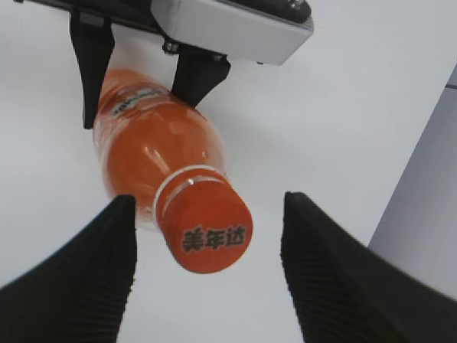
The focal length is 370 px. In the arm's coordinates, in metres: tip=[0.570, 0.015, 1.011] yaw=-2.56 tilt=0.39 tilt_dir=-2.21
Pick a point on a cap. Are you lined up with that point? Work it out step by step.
Cap: pixel (209, 228)
Going straight down, the gripper lands at: (212, 224)
Error right in the picture ≈ -0.002 m
Error up in the picture ≈ -0.001 m
Picture right, in the arm's axes = (cos(yaw), sin(yaw)) = (cos(-2.56), sin(-2.56)) = (-0.836, -0.549)
Picture up, in the arm's axes = (-sin(yaw), cos(yaw)) = (0.549, -0.836)
Move = error right × picture right + error up × picture up = -0.002 × (-0.836, -0.549) + (-0.001) × (0.549, -0.836) = (0.001, 0.002) m
New position = tip + move = (0.570, 0.015) + (0.001, 0.002) = (0.571, 0.017) m
Length of the move = √(0.001² + 0.002²) = 0.002 m
Lined up (within 0.02 m)? 0.002 < 0.02, so yes
